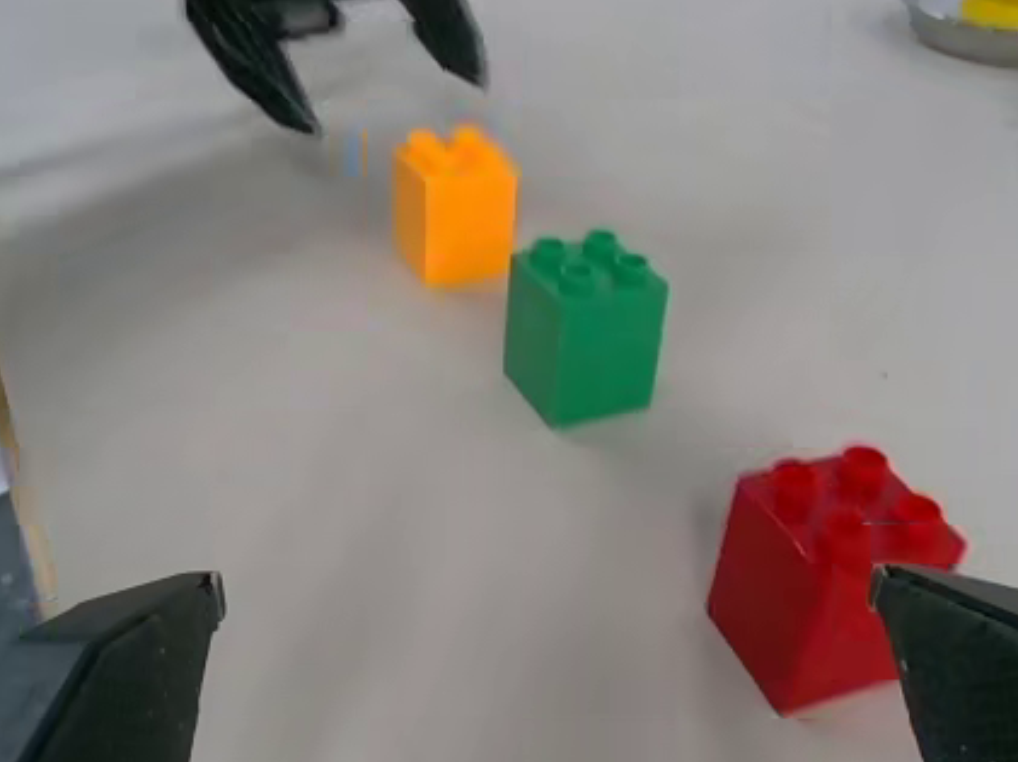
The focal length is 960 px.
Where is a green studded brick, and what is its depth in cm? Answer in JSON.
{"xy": [583, 301], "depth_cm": 23.8}
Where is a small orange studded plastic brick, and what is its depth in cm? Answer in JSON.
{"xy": [455, 187], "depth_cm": 29.8}
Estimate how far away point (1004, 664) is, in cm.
7.9
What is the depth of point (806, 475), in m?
0.18
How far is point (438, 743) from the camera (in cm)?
17.8
